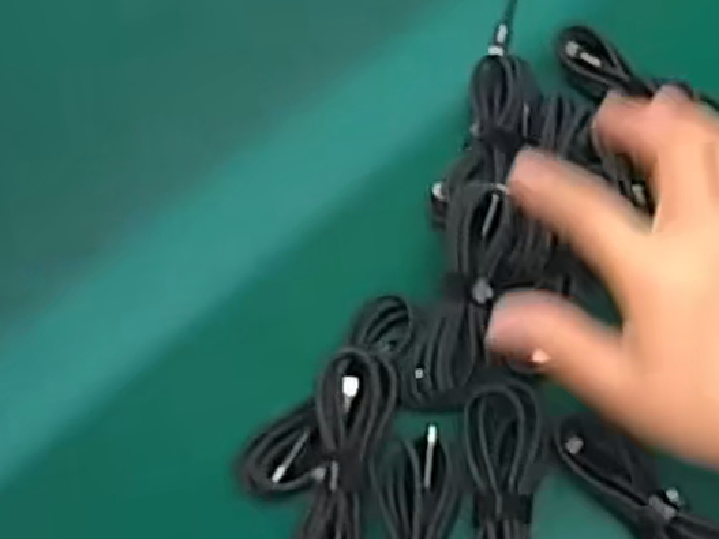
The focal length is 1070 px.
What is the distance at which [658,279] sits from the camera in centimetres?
40.1

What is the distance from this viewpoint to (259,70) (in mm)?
673

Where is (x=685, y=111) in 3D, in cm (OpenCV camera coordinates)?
(13.9, -6.8, 44.3)

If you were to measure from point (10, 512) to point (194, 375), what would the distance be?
10.1 centimetres

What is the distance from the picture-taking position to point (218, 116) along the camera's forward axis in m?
0.665

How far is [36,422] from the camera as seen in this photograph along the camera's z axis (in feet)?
1.852

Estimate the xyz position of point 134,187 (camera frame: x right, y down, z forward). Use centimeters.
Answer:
(-12.1, -4.7, 64.9)

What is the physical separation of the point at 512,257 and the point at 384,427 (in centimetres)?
10.2

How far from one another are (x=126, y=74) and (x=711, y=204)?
15.61 inches

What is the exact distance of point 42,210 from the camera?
64.2 centimetres

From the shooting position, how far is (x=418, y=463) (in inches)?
18.74

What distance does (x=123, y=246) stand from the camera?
2.060 feet

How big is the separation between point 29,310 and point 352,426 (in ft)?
0.675

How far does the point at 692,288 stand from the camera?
39.7 centimetres

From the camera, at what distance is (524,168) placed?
0.441m

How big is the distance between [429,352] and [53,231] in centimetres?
23.9

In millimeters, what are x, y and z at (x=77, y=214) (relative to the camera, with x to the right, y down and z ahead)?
(-149, -31, 641)

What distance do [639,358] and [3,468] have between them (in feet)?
1.010
